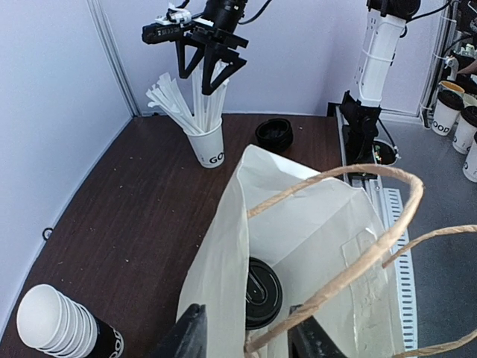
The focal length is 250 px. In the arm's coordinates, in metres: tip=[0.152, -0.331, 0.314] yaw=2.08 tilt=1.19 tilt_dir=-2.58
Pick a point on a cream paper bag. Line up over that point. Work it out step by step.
Cream paper bag: at (315, 233)
Where the gripper would land: below the image
Error right in the image ≈ 0.065 m
Error up in the image ≈ 0.140 m
Image right, in the arm's axes = (cos(yaw), sin(yaw)) = (cos(2.08), sin(2.08)) = (-0.487, 0.873)
Image up, in the arm's axes = (-sin(yaw), cos(yaw)) = (-0.873, -0.487)
Move = error right · image right + error up · image up = 0.065 · (-0.487, 0.873) + 0.140 · (-0.873, -0.487) = (-0.154, -0.011) m
Target = tip + move = (0.152, -0.331) + (-0.154, -0.011) = (-0.002, -0.342) m
Length of the move = √((-0.154)² + (-0.011)²) = 0.154 m
Already lined up (within 0.02 m)? 0.154 ≥ 0.02, so no
